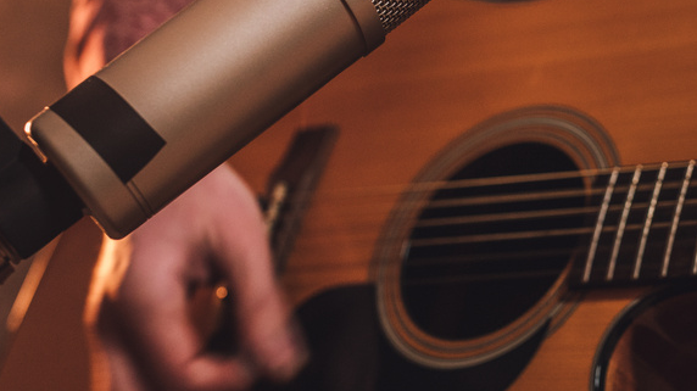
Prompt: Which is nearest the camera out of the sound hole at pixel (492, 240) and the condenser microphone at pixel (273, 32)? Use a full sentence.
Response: Looking at the sound hole at pixel (492, 240) and the condenser microphone at pixel (273, 32), the camera sits closer to the condenser microphone.

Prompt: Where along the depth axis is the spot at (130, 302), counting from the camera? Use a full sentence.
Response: The spot at (130, 302) lies at roughly 59.3 centimetres from the camera.

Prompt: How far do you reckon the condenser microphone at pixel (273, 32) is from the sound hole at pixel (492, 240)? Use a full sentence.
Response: The condenser microphone at pixel (273, 32) and the sound hole at pixel (492, 240) are 23.7 centimetres apart.

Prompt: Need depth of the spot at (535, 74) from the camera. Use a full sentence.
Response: The spot at (535, 74) appears at a camera distance of 63.0 centimetres.

